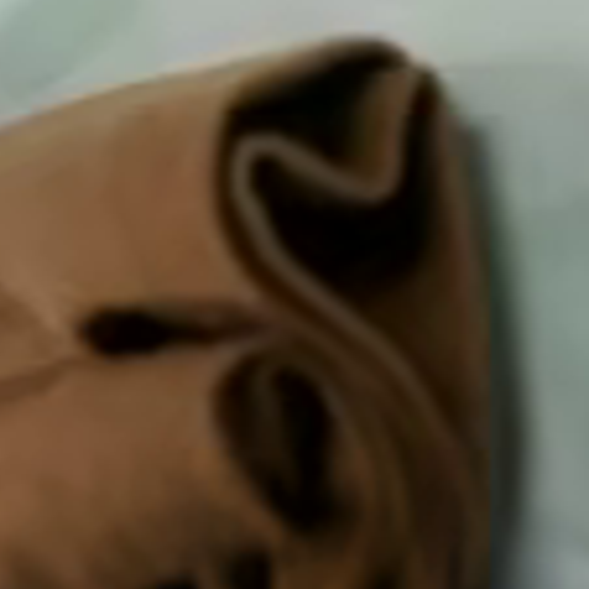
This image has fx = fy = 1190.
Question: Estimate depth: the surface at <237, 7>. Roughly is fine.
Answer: About 0.15 m.

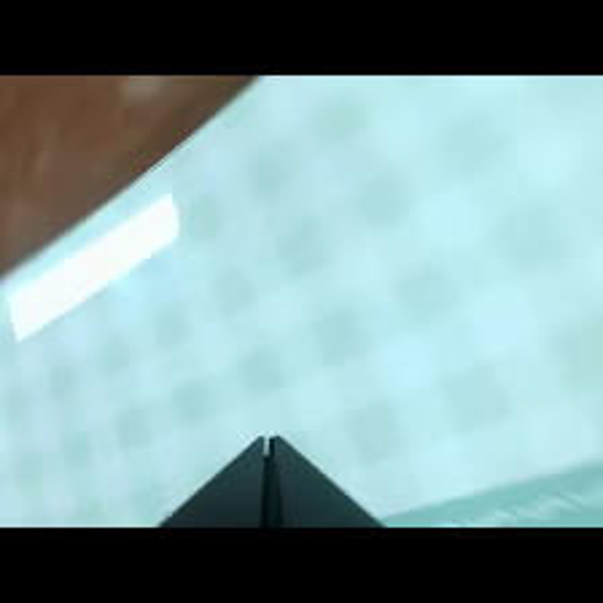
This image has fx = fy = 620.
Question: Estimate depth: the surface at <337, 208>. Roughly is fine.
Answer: About 0.49 m.

